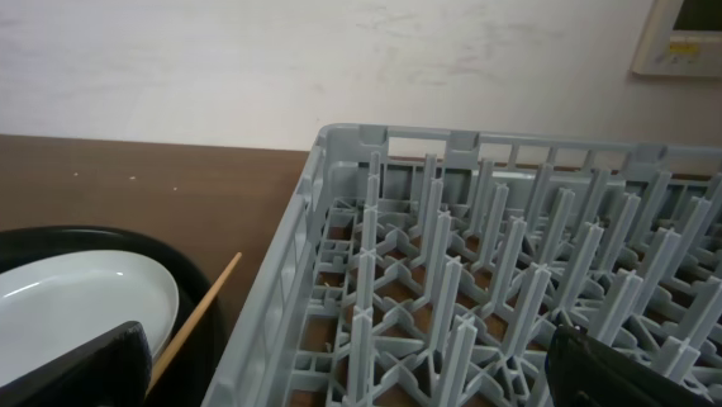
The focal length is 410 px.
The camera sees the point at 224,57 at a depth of 56.1 cm.
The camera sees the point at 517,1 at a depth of 51.8 cm.
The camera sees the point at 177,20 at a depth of 54.0 cm.
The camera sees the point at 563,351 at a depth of 9.1 cm.
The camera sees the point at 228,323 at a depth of 32.2 cm.
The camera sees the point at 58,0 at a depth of 53.0 cm.
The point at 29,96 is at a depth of 59.8 cm.
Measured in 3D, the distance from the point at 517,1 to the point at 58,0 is 60.7 cm.
